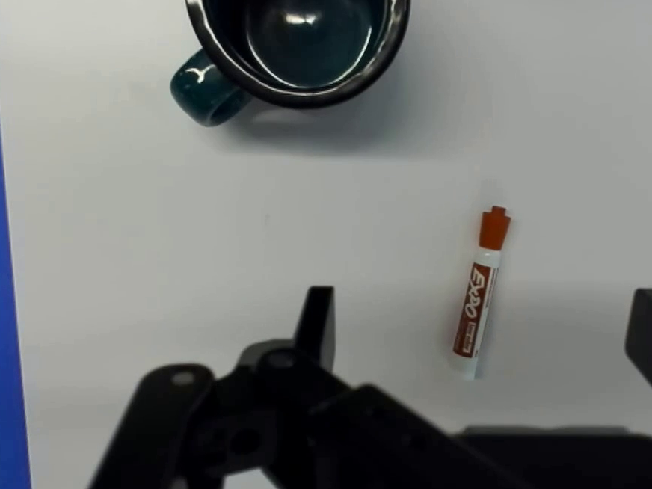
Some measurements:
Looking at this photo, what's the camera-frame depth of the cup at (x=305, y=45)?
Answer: I'd estimate 0.33 meters.
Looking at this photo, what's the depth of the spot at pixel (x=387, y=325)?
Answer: I'd estimate 0.38 meters.
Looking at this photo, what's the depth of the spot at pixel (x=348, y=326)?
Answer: I'd estimate 0.38 meters.
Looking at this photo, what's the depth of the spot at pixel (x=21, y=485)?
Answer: I'd estimate 0.40 meters.
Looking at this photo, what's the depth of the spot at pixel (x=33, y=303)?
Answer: I'd estimate 0.38 meters.
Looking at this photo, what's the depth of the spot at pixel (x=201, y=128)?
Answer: I'd estimate 0.35 meters.
